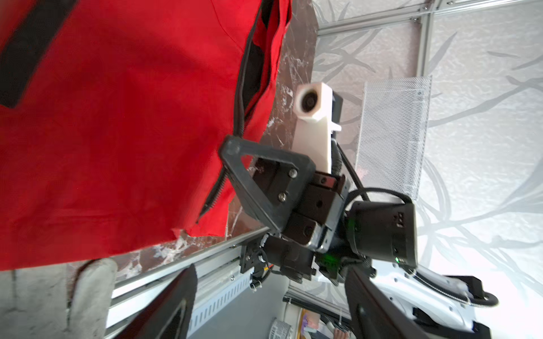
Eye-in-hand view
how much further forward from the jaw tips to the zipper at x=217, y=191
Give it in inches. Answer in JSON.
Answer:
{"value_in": 2.3}
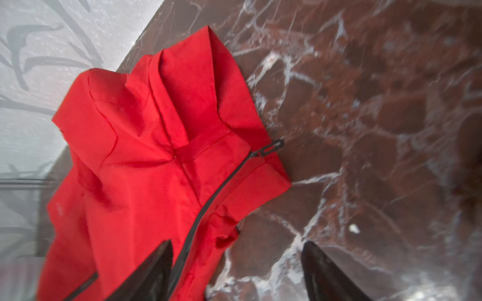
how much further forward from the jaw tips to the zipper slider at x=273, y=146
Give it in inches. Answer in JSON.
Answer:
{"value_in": 4.5}
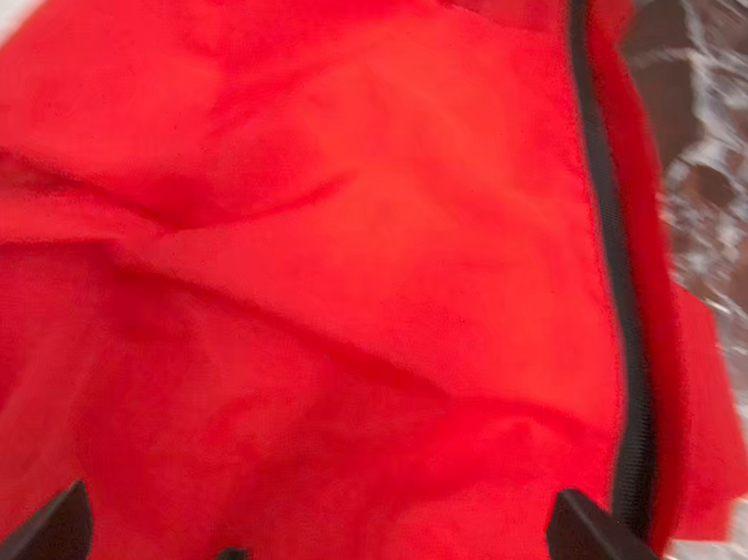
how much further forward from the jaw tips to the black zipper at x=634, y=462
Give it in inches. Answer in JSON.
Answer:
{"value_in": 2.8}
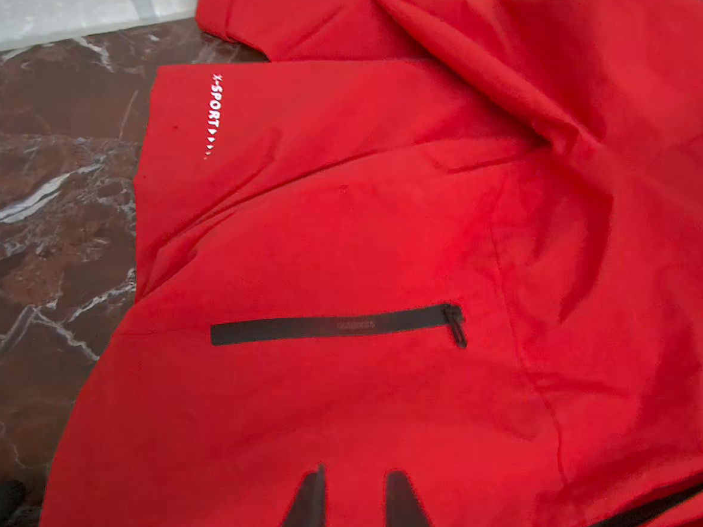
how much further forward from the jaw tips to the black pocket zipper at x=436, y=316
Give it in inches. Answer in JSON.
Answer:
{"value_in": 7.2}
